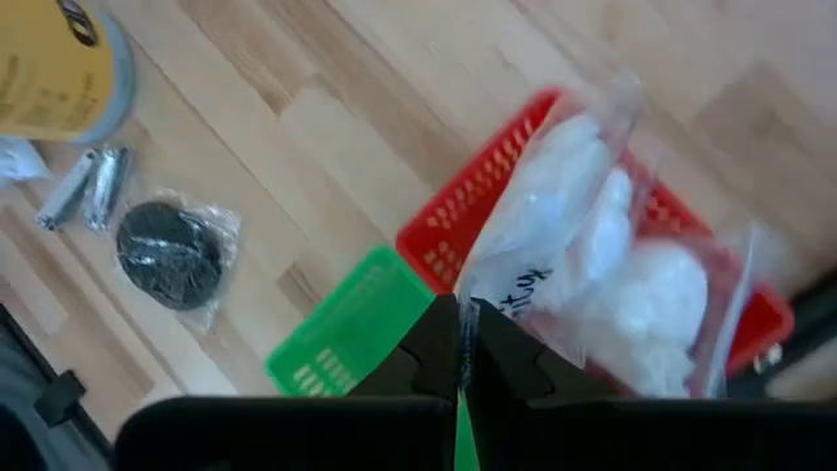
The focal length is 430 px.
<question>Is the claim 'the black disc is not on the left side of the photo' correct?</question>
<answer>no</answer>
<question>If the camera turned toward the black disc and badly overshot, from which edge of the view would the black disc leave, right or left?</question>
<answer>right</answer>
